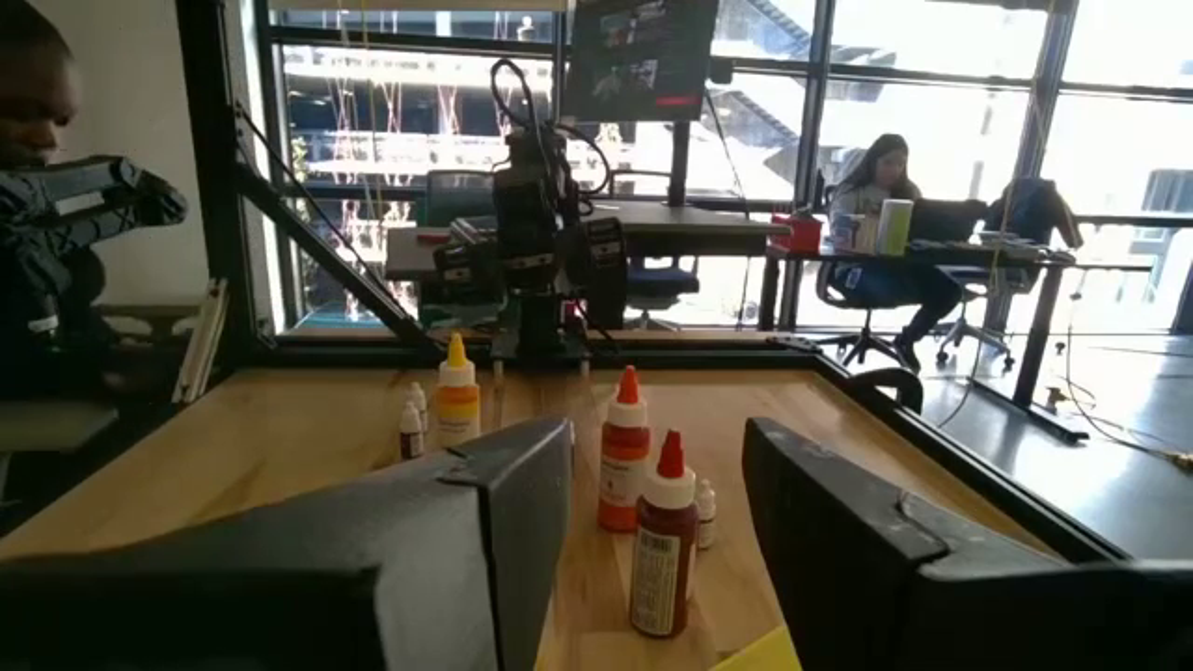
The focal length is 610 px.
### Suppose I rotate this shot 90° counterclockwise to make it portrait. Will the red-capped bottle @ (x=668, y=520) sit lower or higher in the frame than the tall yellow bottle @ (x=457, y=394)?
Higher

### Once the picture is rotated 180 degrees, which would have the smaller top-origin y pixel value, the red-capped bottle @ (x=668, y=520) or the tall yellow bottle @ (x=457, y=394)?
The red-capped bottle

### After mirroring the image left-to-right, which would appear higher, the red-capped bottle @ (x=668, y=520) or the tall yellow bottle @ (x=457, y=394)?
The tall yellow bottle

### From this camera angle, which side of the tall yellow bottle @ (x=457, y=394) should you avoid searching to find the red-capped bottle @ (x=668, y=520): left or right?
Left

